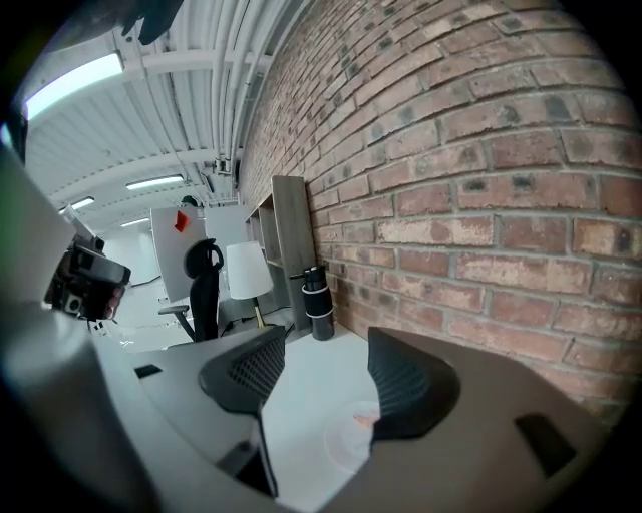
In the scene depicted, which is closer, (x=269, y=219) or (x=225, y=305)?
(x=269, y=219)

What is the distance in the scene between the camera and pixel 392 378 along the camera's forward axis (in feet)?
0.206

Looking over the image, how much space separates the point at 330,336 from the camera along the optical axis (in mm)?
488

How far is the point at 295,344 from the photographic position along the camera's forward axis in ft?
1.560

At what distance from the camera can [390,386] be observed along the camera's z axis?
2.48 inches

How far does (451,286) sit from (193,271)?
0.852 metres

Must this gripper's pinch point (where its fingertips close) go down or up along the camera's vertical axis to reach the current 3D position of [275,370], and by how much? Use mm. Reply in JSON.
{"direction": "down", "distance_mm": 18}

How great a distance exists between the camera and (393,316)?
13.72 inches

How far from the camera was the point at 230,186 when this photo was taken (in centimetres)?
316.6

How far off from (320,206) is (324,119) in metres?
0.300

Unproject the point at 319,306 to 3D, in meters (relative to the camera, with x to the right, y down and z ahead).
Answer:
(-0.014, 0.156, 0.452)

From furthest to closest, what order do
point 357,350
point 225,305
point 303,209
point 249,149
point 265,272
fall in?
point 249,149
point 225,305
point 303,209
point 265,272
point 357,350

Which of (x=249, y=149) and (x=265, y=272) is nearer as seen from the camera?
(x=265, y=272)

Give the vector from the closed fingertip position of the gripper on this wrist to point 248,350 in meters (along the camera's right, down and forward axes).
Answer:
(-0.028, -0.009, -0.047)

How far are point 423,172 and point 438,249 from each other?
0.468 ft

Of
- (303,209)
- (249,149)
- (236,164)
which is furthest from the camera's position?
(236,164)

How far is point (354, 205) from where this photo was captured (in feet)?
1.279

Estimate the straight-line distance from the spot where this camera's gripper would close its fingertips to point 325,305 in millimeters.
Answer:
365

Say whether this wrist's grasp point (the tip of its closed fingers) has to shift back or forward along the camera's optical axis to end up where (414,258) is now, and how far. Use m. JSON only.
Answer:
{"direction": "forward", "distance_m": 0.173}

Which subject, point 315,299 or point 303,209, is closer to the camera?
point 315,299

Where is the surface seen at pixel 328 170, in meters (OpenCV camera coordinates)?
(0.015, -0.270, 0.446)

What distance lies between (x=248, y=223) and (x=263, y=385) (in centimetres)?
124.7

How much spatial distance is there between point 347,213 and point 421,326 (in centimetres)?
34.1

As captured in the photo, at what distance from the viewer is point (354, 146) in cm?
33.8

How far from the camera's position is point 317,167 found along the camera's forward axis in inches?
19.21

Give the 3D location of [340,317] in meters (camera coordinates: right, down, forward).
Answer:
(0.064, 0.240, 0.561)

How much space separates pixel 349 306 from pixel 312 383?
10.34 inches
